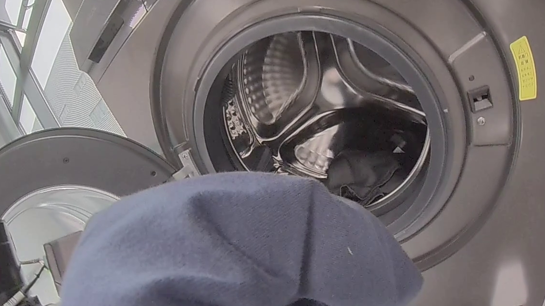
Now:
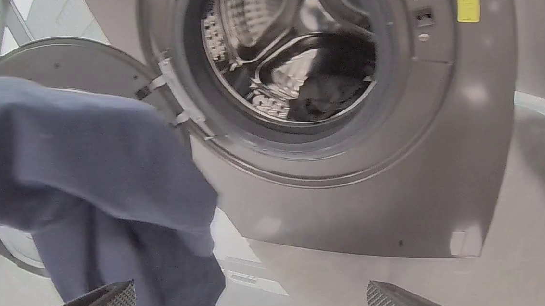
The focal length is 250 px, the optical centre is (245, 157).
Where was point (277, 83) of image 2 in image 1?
[301, 160]
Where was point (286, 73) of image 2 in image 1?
[309, 148]
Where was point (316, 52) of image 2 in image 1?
[341, 127]
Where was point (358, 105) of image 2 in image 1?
[402, 191]
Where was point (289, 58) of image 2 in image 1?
[312, 134]
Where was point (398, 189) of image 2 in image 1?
[451, 277]
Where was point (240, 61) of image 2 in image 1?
[260, 139]
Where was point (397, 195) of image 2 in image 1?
[451, 283]
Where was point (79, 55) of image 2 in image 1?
[90, 150]
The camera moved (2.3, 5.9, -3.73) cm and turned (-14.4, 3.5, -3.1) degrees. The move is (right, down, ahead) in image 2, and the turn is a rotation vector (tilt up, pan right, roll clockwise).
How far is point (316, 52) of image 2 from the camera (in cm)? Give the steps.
Same point in image 1: (341, 127)
Lens distortion: too large to triangulate
Estimated depth ≈ 56.5 cm
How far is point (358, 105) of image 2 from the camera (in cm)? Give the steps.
Same point in image 1: (402, 191)
Lens distortion: too large to triangulate
Estimated depth ≈ 36.6 cm
